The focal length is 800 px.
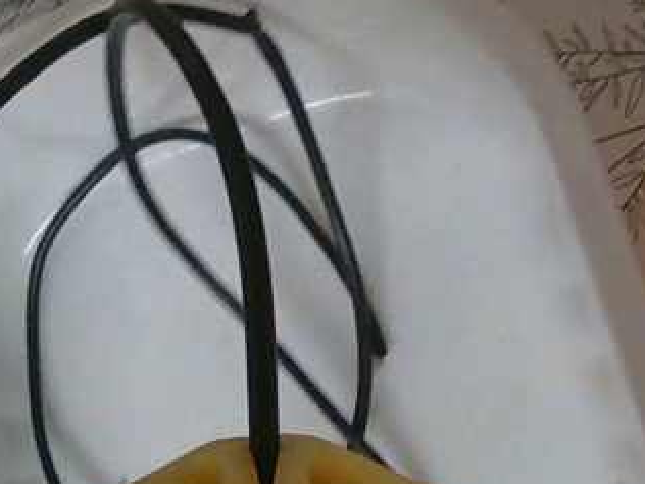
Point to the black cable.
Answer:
(245, 264)

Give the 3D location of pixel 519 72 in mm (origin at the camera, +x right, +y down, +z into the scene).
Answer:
(26, -22, 106)

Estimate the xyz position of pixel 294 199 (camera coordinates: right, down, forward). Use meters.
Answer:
(-0.007, -0.010, 0.183)

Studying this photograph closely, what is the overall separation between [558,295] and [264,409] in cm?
9.3

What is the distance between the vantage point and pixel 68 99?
169 mm

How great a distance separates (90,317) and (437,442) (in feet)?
0.298

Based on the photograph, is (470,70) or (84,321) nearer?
(470,70)

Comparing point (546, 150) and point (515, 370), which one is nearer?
point (546, 150)

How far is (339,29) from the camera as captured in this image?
0.134 meters

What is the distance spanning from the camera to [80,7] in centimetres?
13.3

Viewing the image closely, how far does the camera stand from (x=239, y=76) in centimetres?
17.4

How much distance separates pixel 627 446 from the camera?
0.533 feet

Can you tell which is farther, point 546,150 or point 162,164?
point 162,164

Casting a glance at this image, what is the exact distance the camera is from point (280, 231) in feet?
0.609

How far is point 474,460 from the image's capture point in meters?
0.173

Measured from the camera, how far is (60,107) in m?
0.171

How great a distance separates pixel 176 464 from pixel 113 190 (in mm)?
126

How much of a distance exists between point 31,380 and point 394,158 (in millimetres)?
110

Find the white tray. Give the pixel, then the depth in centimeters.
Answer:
[515, 305], 16.9 centimeters
